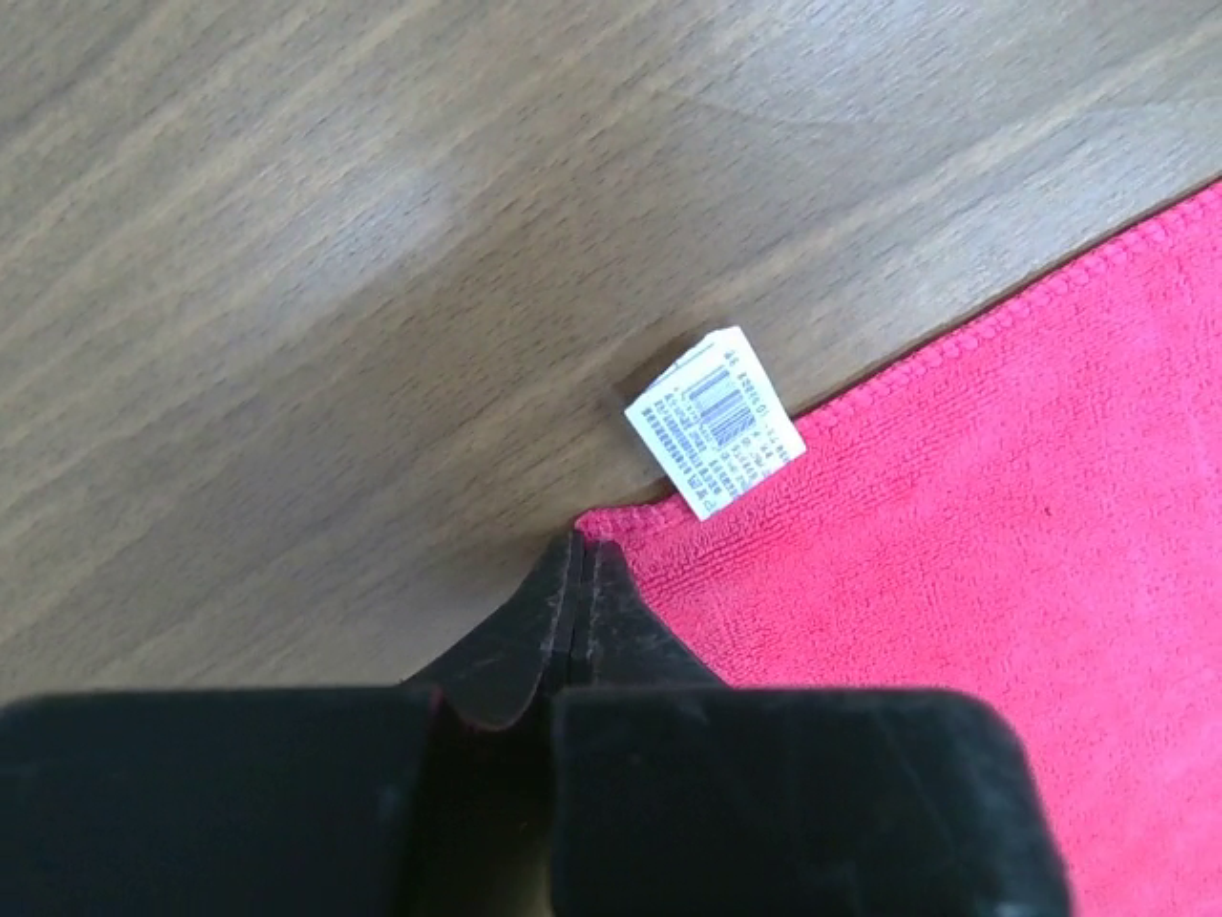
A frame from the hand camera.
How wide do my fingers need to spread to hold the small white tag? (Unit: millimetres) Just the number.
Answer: 24
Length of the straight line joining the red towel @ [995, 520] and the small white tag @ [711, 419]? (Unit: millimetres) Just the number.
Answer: 72
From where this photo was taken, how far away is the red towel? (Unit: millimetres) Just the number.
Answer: 159
